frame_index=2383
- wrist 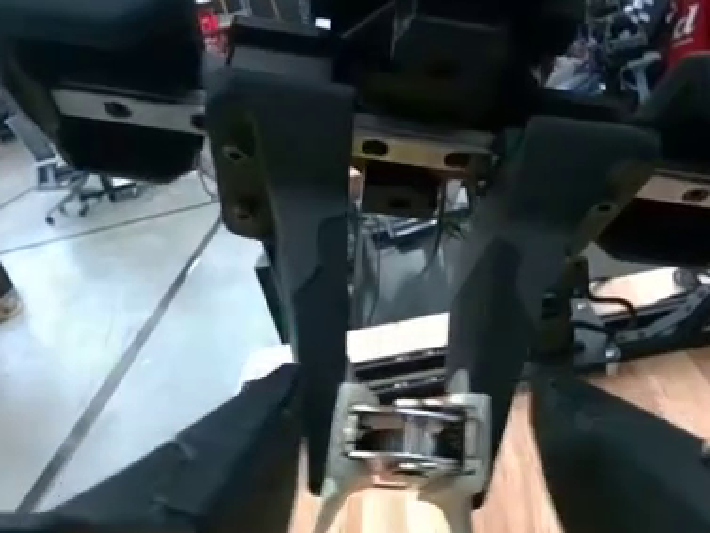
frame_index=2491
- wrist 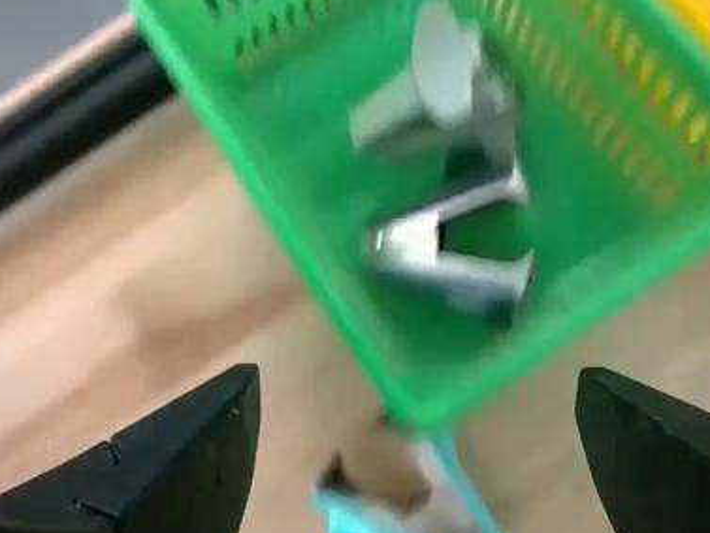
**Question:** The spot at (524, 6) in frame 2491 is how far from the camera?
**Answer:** 0.19 metres

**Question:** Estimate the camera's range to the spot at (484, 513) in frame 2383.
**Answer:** 0.53 metres

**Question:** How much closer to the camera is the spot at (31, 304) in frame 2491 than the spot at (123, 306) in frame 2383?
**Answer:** 3.38 metres

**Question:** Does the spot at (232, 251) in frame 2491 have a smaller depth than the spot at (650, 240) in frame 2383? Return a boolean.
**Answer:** false

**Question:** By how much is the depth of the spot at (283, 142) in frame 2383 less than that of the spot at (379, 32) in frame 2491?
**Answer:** 0.11 metres

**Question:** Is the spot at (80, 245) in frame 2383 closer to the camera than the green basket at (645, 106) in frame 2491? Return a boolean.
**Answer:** false

